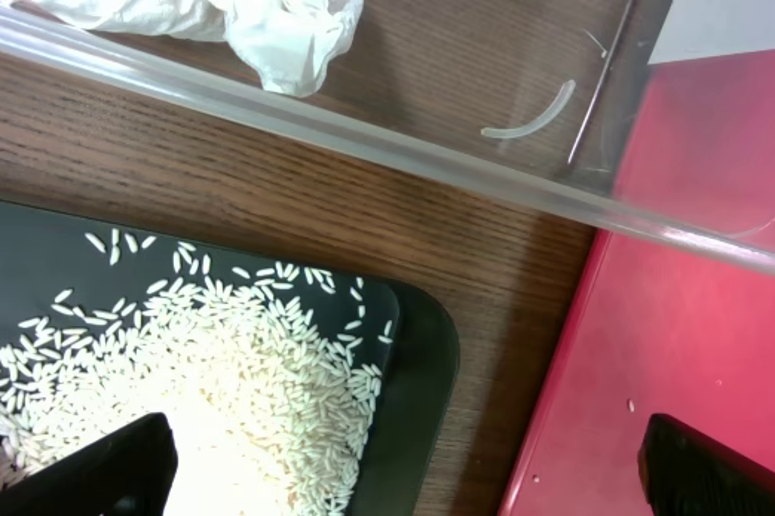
Which side of the fingers is the black tray @ 17,252 on, and how far over in cm?
left: 12.1
Tell me whether the hand should shift up or down, as the wrist camera sees it, to point at the black tray @ 17,252.
up
How far in front of the tool tip does the black tray @ 17,252 sit along the approach axis, ignoring sideways offset in cm? Leave out the unit.
6.2
